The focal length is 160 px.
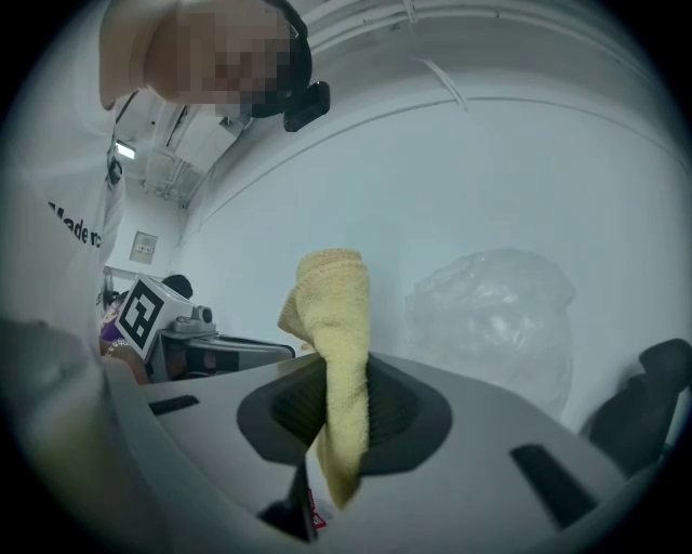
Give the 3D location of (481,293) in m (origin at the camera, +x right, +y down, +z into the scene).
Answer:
(0.124, 0.018, 0.126)

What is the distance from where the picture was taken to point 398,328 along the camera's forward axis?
407 millimetres

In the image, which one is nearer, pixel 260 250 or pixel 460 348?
pixel 460 348

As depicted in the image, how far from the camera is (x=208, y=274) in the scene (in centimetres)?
114.7

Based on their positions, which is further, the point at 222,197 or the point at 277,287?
the point at 222,197

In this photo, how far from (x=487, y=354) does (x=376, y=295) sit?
34.5cm

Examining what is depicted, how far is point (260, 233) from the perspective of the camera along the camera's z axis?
79.9 cm

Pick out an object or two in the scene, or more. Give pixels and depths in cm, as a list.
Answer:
- plastic bag [491,325]: 11.2 cm
- cloth [337,357]: 9.7 cm

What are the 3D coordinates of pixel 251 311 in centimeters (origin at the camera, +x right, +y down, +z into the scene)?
(-48.9, 18.2, 73.6)

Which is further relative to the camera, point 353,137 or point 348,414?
point 353,137

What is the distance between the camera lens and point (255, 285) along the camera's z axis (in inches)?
29.38

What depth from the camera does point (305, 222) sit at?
64.0 centimetres

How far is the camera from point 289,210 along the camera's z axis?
708mm

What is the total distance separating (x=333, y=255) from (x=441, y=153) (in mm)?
581

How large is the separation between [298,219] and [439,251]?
0.558 metres

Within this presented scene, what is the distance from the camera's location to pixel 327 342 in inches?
3.96

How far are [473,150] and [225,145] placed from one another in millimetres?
2134

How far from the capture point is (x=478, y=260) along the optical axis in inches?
5.87
